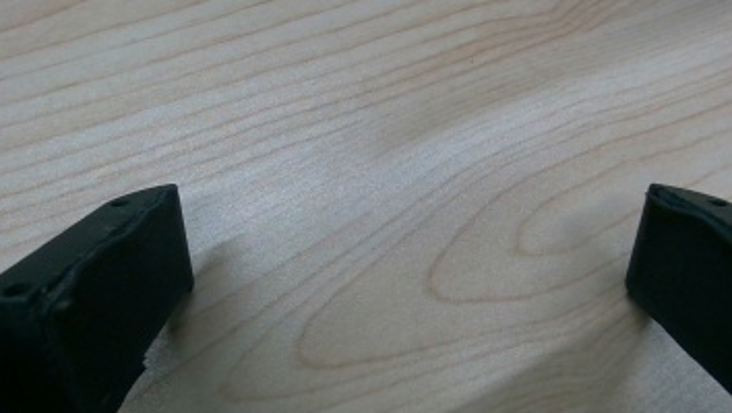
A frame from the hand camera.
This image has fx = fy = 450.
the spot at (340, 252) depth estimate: 11.3 cm
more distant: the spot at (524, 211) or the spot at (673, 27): the spot at (673, 27)
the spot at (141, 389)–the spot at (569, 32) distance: 15.3 cm
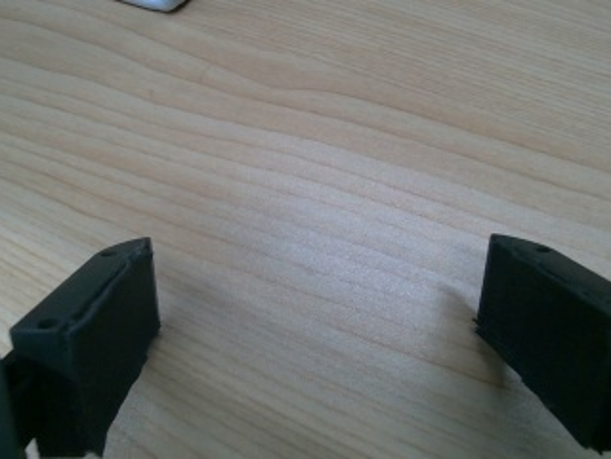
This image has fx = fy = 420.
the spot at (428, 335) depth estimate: 10.7 cm
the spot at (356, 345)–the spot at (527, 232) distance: 6.1 cm
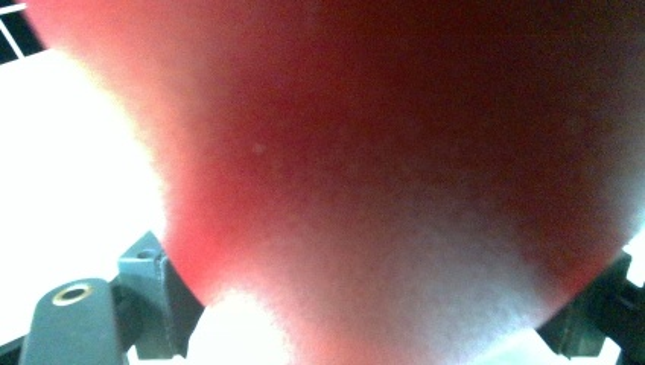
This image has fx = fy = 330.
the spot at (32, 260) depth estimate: 17.5 cm
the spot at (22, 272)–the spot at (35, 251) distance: 1.4 cm
